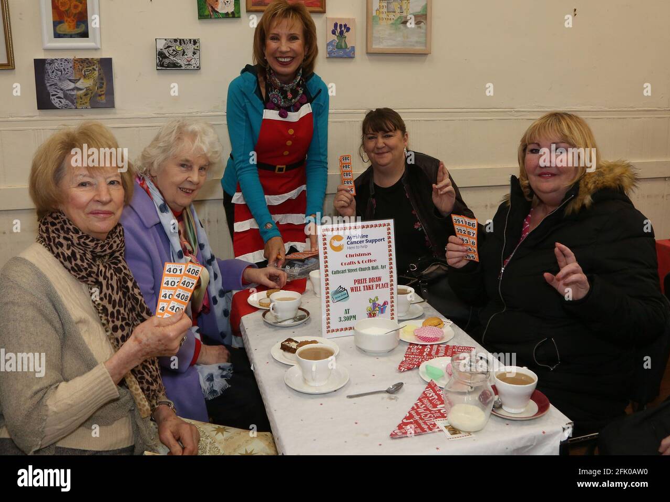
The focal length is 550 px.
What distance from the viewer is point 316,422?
134cm

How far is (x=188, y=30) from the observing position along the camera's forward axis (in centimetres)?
353

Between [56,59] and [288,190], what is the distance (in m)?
1.62

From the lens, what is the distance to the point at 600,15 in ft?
14.1

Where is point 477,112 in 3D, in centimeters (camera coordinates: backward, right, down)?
(-417, 108, -105)

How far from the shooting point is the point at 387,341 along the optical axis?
66.4 inches

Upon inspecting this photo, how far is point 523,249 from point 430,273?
0.61m

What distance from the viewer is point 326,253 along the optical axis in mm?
1732

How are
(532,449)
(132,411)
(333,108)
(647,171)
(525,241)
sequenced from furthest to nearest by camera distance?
(647,171) > (333,108) > (525,241) > (132,411) > (532,449)

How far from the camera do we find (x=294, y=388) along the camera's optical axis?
58.2 inches

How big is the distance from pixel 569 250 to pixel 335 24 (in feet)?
8.40

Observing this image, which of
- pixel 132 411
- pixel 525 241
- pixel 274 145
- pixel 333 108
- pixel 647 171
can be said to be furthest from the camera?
pixel 647 171

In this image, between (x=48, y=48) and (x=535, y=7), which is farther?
(x=535, y=7)

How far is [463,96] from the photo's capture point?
4.12 metres

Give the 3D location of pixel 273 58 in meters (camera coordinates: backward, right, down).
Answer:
(-2.93, -0.33, -1.02)

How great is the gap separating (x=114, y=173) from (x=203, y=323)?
0.92 metres

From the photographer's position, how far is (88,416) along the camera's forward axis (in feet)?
4.86

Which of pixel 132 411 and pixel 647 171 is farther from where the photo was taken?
pixel 647 171

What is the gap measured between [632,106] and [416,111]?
1888mm

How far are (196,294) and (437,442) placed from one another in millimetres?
1290

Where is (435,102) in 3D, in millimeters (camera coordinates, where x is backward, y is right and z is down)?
(-4070, 741, -1095)

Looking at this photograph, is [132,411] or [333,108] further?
[333,108]

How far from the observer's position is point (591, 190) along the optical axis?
1.99 metres
